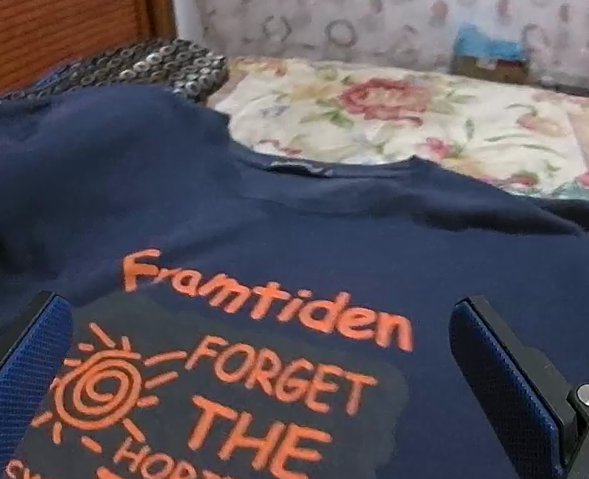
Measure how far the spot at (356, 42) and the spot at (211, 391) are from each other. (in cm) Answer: 205.2 centimeters
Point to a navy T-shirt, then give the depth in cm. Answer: (274, 237), 31.8 centimeters
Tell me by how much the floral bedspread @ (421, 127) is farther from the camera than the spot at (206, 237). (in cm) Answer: 75.2 centimeters
